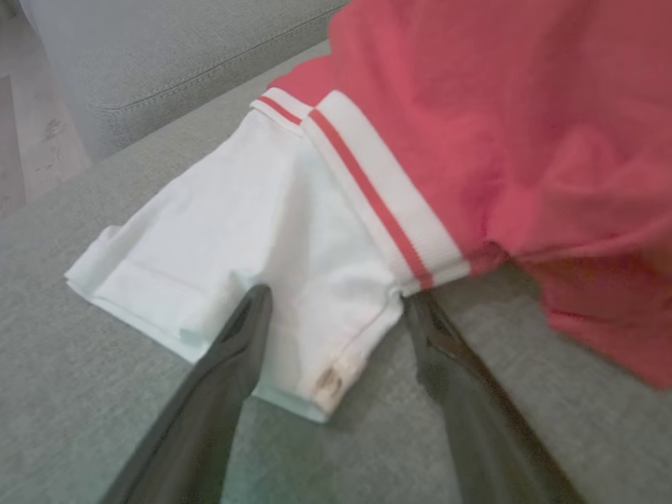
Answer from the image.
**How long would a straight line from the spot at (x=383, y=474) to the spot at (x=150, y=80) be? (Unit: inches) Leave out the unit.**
15.7

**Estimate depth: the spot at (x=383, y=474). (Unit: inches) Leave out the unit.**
3.0

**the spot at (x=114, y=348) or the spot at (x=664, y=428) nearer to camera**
spot at (x=664, y=428)

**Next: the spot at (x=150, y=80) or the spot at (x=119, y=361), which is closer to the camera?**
spot at (x=119, y=361)

